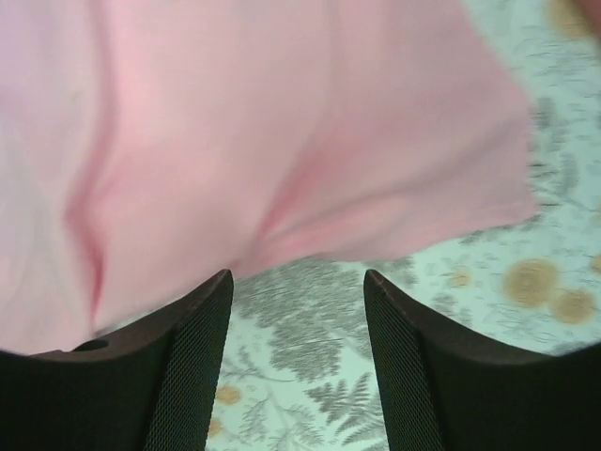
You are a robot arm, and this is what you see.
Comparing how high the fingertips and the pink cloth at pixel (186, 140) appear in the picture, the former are lower.
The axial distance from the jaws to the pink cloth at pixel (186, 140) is 12.0 centimetres.
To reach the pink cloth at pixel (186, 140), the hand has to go left.
